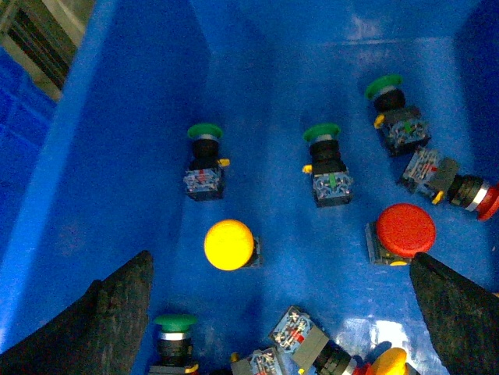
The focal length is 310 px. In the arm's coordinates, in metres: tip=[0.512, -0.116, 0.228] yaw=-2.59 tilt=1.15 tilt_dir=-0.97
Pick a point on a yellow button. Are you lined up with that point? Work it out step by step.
Yellow button: pixel (230, 244)
Spot straight below the gripper: (278, 348)
Error right in the image ≈ -0.032 m
Error up in the image ≈ 0.060 m
Image right, in the arm's axes = (cos(yaw), sin(yaw)) = (cos(-2.59), sin(-2.59)) = (-0.852, -0.524)
Image up, in the arm's axes = (-sin(yaw), cos(yaw)) = (0.524, -0.852)
Move = error right × image right + error up × image up = -0.032 × (-0.852, -0.524) + 0.060 × (0.524, -0.852) = (0.059, -0.034) m
Goal = tip + move = (0.512, -0.116) + (0.059, -0.034) = (0.571, -0.150) m
Length of the move = √(0.059² + (-0.034)²) = 0.068 m
Lined up (within 0.02 m)? 0.068 ≥ 0.02, so no
